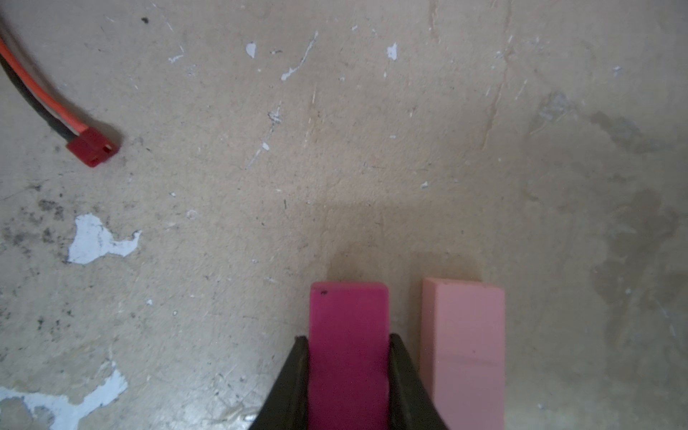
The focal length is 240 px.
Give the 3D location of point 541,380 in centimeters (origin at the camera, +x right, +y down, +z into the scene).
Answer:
(8.9, 7.0, 10.9)

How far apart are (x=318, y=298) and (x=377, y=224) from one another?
43 millimetres

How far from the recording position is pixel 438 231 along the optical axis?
0.11 metres

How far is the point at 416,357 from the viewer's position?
108 millimetres

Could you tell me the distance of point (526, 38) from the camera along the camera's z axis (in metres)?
0.13

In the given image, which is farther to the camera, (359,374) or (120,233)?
(120,233)

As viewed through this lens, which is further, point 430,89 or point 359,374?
point 430,89

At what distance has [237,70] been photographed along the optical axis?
0.392 feet

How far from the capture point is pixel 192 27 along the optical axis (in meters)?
0.12

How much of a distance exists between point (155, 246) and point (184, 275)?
18 mm

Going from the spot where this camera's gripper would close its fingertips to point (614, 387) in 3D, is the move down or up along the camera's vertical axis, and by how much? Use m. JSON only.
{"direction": "down", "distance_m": 0.023}

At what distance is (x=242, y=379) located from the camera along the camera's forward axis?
0.342 ft

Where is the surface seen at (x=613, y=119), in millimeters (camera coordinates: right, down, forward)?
(139, -46, 124)

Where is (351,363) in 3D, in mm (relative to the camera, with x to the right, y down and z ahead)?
(3, 49, 84)

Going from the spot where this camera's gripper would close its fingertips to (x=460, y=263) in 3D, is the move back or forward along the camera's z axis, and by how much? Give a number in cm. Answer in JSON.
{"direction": "forward", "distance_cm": 1.9}

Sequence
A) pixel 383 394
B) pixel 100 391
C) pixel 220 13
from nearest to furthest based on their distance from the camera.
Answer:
pixel 383 394, pixel 100 391, pixel 220 13

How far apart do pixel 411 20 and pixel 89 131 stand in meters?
0.16

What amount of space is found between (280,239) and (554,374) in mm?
137

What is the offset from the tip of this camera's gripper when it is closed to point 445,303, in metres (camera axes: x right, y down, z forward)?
(0.042, -0.017, 0.002)

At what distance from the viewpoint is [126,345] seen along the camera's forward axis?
10.4 centimetres

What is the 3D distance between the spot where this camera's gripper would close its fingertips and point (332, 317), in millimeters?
17

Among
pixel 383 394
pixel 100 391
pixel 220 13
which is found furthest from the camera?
pixel 220 13

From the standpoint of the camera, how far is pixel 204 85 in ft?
0.39

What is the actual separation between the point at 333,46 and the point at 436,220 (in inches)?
3.80

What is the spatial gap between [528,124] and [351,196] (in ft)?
0.32

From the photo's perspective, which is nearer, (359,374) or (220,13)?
(359,374)

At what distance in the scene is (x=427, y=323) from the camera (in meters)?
0.10
